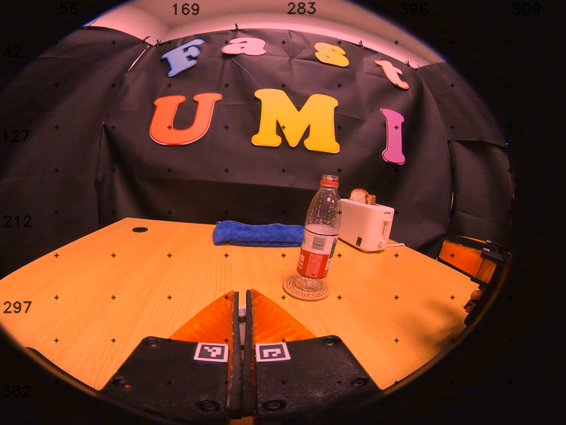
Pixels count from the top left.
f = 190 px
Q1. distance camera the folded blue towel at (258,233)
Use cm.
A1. about 53.5 centimetres

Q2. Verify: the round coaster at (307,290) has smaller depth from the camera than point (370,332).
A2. nope

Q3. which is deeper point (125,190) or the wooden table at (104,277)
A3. point (125,190)

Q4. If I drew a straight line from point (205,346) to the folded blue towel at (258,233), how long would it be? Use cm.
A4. about 48.0 centimetres

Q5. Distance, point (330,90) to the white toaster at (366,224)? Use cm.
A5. about 67.1 centimetres

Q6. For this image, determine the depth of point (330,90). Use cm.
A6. about 66.4 centimetres

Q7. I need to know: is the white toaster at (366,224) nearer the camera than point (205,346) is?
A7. nope

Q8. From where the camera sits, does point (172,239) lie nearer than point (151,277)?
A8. nope

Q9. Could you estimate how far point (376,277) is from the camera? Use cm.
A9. about 37.8 centimetres

